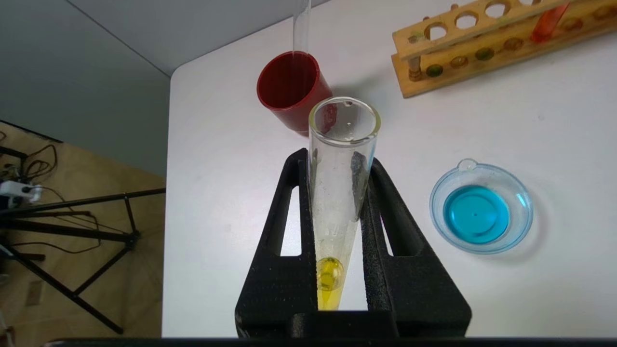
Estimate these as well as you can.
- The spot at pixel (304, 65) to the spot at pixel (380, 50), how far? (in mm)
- Around 128 mm.
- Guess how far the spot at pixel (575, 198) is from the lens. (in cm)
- About 30.8 cm from the camera.
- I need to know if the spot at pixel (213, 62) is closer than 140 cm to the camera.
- yep
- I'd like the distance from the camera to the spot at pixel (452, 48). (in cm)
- Depth: 39.4 cm.
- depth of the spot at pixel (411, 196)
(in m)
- Estimated at 0.368 m.
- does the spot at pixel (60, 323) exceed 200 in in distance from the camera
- nope
